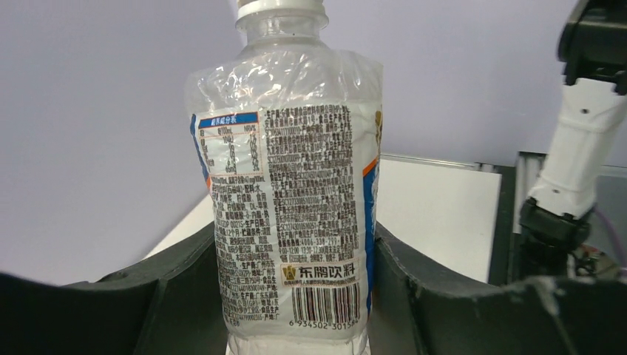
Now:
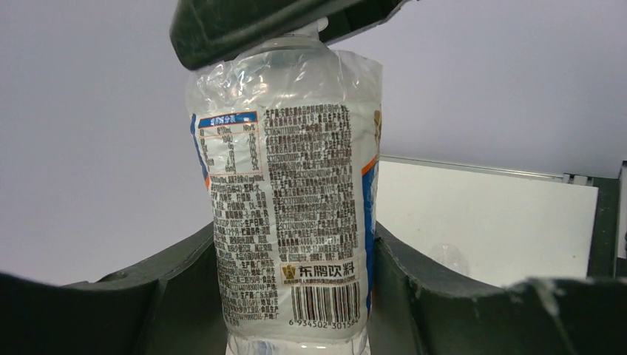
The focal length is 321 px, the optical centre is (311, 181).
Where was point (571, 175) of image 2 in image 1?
[480, 164]
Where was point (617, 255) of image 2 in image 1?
[513, 231]
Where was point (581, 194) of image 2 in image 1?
[488, 180]
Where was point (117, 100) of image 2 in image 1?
[15, 78]
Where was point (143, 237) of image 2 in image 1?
[54, 236]
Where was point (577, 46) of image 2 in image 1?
[484, 50]
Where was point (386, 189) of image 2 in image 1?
hidden
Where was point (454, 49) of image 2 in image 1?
[383, 45]
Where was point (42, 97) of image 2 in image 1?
out of view
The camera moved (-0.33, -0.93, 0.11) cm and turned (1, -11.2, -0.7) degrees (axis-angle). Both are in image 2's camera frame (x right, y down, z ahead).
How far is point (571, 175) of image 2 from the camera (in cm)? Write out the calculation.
In image 1: (480, 164)
Lens distortion: small
Without the rotation = (480, 164) rotated by (-1, 11.2, 0.7) degrees = (571, 170)
Parallax in y = 170 - 175 = -5 px, too small to triangulate
Depth by eye: about 69.8 cm
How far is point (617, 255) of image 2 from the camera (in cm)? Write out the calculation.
In image 1: (513, 231)
Lens distortion: small
Without the rotation = (513, 231) rotated by (-1, 11.2, 0.7) degrees = (614, 249)
Parallax in y = 249 - 255 = -6 px, too small to triangulate
Depth by eye: about 51.5 cm
